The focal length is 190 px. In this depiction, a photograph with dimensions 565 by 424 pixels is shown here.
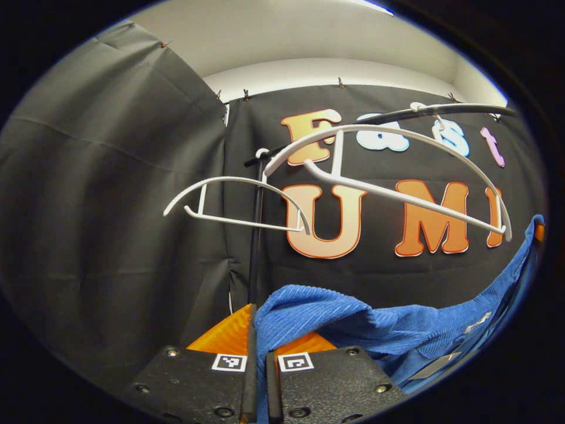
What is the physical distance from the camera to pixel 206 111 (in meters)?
0.73

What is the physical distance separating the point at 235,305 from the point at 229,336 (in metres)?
0.77

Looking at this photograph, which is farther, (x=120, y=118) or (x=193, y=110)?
(x=193, y=110)

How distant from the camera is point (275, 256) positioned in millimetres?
718

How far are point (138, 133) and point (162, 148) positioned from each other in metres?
0.11

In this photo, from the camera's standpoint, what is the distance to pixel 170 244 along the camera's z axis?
50.0cm

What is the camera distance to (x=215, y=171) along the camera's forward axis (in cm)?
79.3

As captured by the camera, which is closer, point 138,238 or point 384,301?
point 138,238

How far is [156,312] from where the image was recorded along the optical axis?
0.38 metres

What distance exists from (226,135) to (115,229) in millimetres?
765

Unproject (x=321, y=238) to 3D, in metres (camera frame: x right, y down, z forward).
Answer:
(0.142, 0.108, 0.660)

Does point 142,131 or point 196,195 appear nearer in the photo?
point 142,131

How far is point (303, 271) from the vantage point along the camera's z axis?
673 mm

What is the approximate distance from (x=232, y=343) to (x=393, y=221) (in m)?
0.67

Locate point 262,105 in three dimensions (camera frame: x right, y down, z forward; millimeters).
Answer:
(-89, -627, 831)

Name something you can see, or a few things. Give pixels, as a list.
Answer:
- blue ribbed knit garment (416, 335)
- dark rail (451, 109)

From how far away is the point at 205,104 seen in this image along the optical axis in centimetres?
71.4

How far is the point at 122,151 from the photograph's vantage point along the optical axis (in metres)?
0.33
